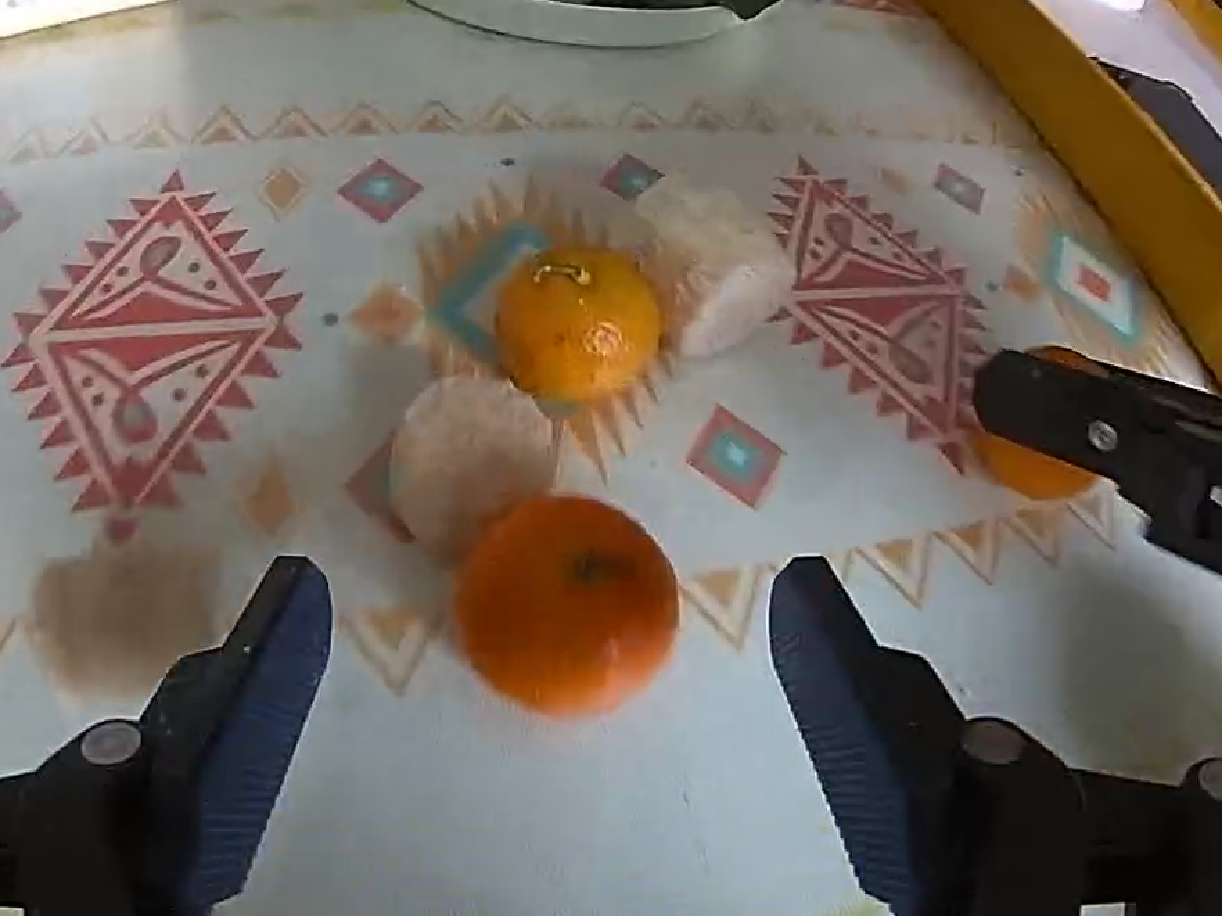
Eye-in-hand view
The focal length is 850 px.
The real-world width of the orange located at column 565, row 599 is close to 35 mm.
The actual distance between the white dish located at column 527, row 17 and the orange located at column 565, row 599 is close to 200 mm.
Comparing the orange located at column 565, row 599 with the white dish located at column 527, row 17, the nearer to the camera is the orange.
